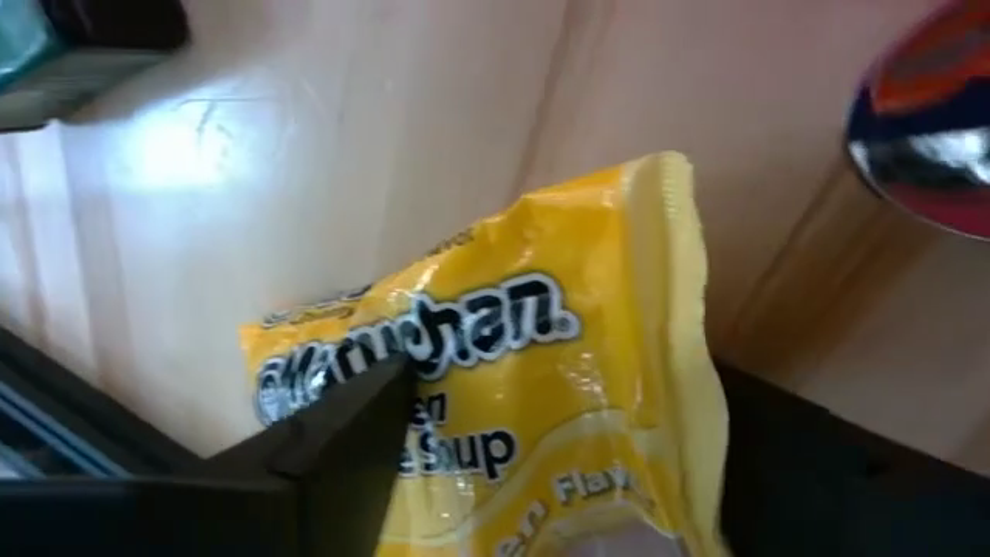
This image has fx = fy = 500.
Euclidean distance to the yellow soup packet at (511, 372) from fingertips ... 2.6 cm
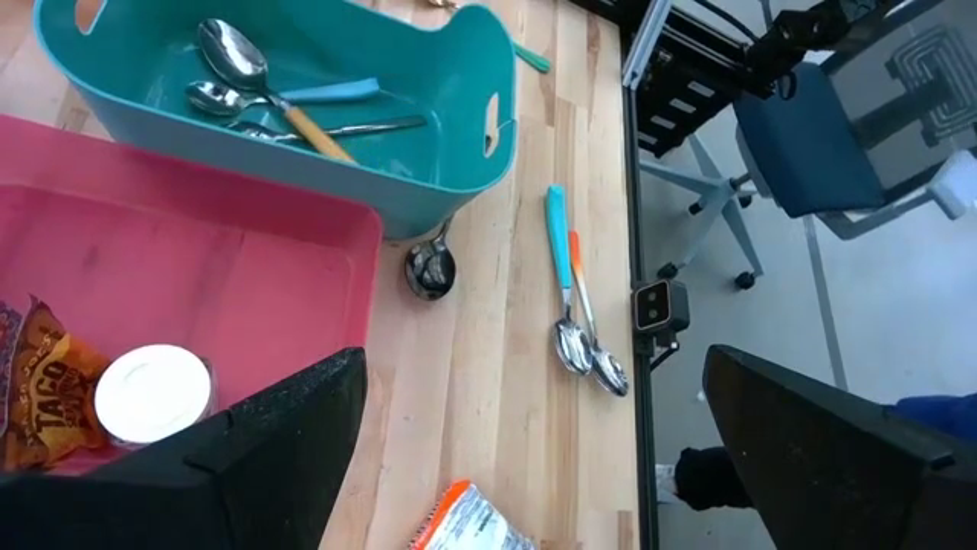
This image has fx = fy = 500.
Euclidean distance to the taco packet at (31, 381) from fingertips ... 23.1 cm
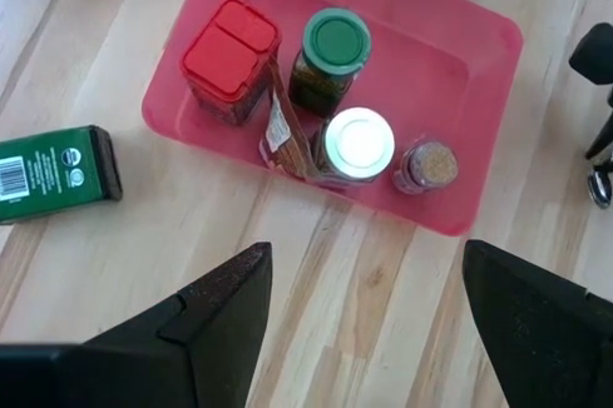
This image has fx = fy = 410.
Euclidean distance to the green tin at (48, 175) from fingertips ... 28.0 cm
